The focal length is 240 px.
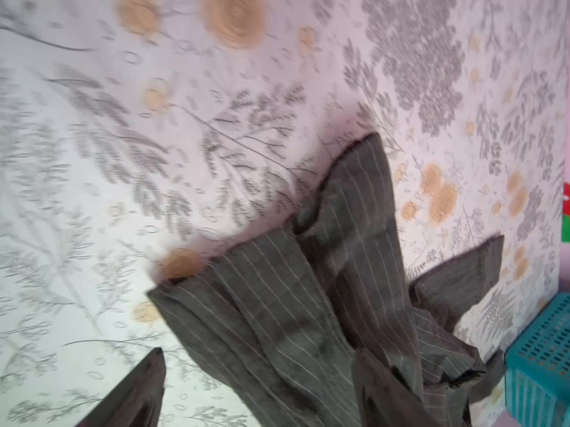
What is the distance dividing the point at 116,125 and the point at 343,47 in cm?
16.3

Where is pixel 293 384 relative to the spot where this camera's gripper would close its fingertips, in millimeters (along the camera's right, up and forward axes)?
(17, -76, 100)

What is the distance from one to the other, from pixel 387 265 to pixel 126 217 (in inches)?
8.37

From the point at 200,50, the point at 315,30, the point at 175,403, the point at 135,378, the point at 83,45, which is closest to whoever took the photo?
the point at 135,378

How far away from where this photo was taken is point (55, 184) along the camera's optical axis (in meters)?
0.122

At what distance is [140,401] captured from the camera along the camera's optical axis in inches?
2.54

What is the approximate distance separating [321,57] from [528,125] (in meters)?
0.311

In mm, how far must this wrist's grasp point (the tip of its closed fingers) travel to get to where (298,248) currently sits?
100

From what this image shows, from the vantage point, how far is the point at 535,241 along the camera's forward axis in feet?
1.444

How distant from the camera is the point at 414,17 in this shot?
20.9 centimetres

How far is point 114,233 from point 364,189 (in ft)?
0.604

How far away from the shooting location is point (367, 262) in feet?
0.707

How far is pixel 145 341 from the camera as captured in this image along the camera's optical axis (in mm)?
167

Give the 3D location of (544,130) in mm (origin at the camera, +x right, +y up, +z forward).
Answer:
(333, 100, 352)

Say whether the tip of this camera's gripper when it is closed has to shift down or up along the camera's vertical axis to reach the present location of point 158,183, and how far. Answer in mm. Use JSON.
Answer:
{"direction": "up", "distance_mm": 72}

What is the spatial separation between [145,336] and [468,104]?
361 mm

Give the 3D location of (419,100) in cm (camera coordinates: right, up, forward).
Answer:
(12.1, 9.5, 23.6)

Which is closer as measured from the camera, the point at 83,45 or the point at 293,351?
the point at 83,45

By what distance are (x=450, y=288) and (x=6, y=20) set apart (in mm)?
455

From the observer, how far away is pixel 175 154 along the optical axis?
0.148 m

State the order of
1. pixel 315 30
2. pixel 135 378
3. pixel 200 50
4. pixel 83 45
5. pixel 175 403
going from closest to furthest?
pixel 135 378 < pixel 83 45 < pixel 200 50 < pixel 315 30 < pixel 175 403

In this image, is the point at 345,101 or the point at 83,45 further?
the point at 345,101

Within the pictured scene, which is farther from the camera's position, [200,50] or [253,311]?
[253,311]

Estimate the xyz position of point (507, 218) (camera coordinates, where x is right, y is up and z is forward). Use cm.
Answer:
(31.3, -0.8, 37.5)

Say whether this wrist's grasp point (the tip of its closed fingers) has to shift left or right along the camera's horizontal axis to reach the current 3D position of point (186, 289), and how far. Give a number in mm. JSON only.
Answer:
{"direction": "left", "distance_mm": 59}

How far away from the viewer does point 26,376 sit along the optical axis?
0.135 metres

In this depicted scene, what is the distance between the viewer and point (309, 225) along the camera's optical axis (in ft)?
0.658
